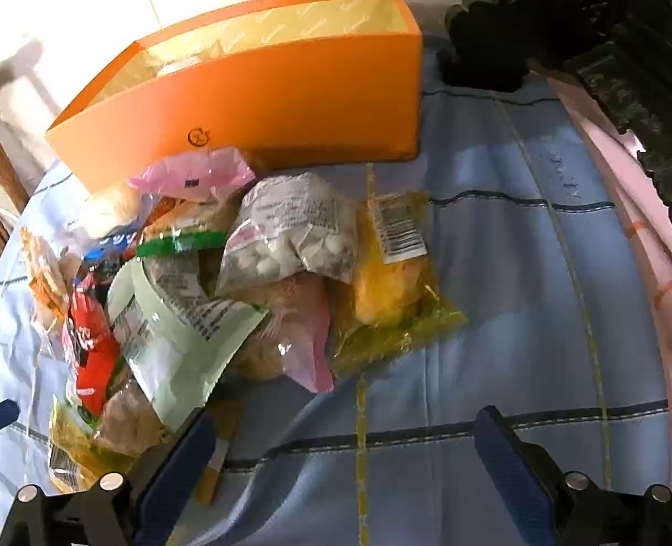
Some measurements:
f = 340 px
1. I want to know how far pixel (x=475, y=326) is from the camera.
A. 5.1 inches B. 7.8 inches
B. 7.8 inches
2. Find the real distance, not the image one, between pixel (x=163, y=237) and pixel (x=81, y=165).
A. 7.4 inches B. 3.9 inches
A. 7.4 inches
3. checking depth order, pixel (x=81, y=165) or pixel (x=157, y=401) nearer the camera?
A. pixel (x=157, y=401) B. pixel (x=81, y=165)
A. pixel (x=157, y=401)
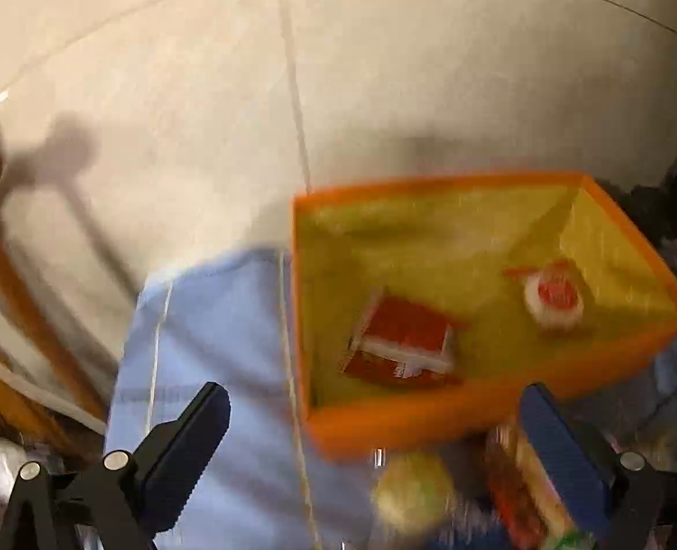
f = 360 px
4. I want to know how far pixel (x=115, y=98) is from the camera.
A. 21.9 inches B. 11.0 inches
B. 11.0 inches
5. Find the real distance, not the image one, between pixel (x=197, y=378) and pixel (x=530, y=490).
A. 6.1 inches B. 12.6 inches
B. 12.6 inches
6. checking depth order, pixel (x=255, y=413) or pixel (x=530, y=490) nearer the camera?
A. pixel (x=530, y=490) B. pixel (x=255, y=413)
A. pixel (x=530, y=490)
